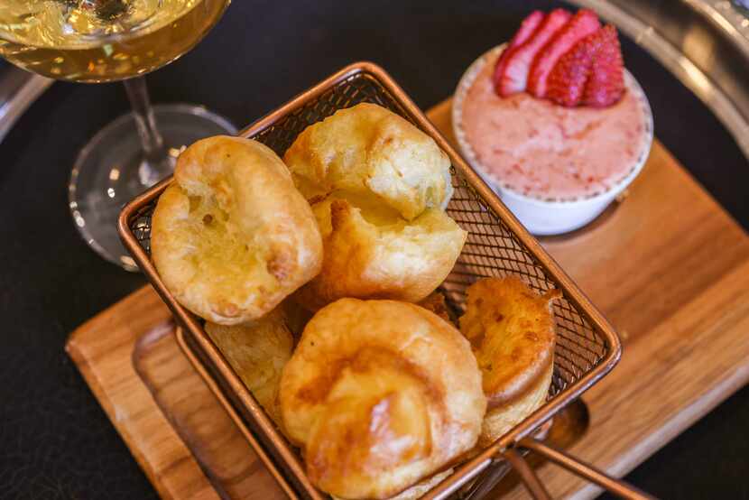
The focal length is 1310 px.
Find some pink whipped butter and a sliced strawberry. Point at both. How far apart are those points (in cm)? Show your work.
Pink whipped butter: pixel (552, 140), depth ≈ 52.2 cm
Sliced strawberry: pixel (559, 49), depth ≈ 52.3 cm
Offset in the image plane ≈ 3.7 cm
Depth offset = 52.3 - 52.2 = 0.1 cm
Total distance = sqrt(offset in the image plane^2 + depth offset^2) = sqrt(3.7^2 + 0.1^2) = 3.7 cm
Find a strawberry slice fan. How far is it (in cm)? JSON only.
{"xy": [563, 60], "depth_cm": 52.2}
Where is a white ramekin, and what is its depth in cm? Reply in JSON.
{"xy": [539, 207], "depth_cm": 51.3}
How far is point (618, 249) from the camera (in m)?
0.519
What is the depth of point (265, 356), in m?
0.410
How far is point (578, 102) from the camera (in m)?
0.527
